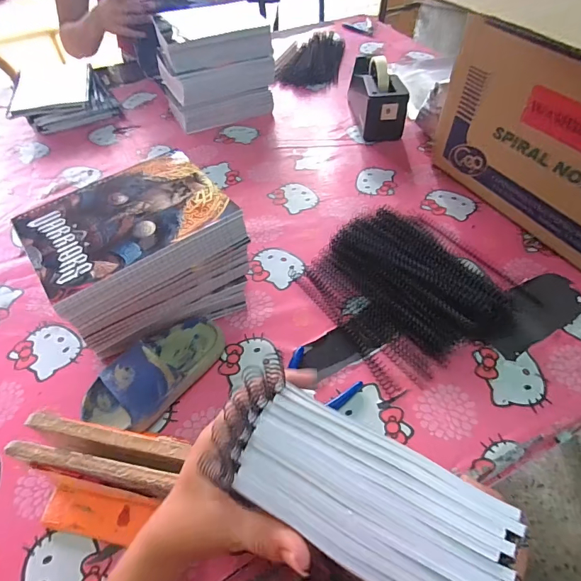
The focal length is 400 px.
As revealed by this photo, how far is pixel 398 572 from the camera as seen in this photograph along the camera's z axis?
7.72 inches

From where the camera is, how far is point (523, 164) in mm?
581

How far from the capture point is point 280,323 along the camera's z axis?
529 millimetres

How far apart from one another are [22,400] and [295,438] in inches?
15.79

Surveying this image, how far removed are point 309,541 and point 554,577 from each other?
118.8 centimetres

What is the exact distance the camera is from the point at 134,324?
0.452 metres

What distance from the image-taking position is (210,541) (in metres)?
0.228

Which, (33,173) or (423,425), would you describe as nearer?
(423,425)

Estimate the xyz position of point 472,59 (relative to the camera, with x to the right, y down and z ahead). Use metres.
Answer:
(0.275, -0.349, 0.604)

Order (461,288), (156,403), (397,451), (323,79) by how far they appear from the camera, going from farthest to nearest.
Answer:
(323,79) > (461,288) > (156,403) > (397,451)

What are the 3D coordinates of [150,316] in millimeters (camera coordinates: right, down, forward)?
(-160, 30, 458)

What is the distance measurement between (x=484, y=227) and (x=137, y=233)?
0.525m

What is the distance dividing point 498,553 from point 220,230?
34.3 cm

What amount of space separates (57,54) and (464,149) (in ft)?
4.970

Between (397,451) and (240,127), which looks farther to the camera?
(240,127)

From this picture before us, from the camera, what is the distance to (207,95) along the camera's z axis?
31.45 inches

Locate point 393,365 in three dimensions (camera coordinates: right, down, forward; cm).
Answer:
(12.2, 9.0, 47.6)

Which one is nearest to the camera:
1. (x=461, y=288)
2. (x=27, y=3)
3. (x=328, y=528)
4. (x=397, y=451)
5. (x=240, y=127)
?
(x=328, y=528)

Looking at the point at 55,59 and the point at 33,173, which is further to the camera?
the point at 55,59

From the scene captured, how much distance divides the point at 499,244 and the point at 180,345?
49.1 cm

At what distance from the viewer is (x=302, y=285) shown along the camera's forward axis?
57.1 cm

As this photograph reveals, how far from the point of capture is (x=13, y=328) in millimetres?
537

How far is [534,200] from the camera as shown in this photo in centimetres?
59.3
